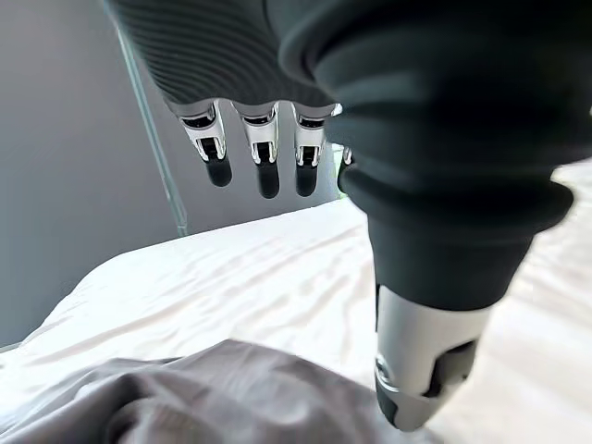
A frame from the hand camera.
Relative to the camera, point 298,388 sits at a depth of 20.8 cm.
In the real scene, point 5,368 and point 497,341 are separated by 58.6 cm, point to point.
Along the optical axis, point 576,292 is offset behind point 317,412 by 13.0 cm.
